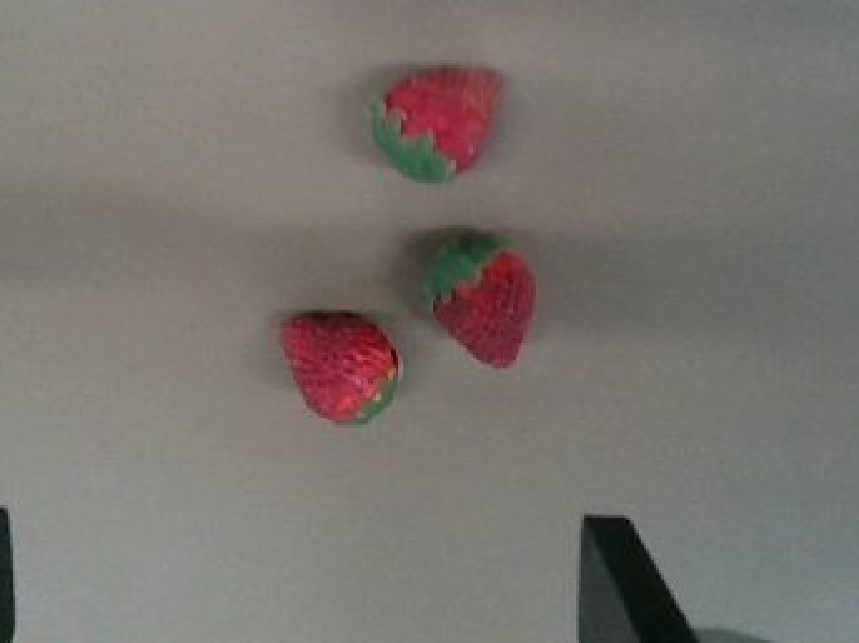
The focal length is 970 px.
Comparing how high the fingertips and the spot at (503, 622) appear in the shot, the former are higher.
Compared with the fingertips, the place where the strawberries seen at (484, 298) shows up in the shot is higher.
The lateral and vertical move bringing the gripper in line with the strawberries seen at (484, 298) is 44 mm to the right and 15 mm up.
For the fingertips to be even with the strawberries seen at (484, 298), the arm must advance 110 mm.
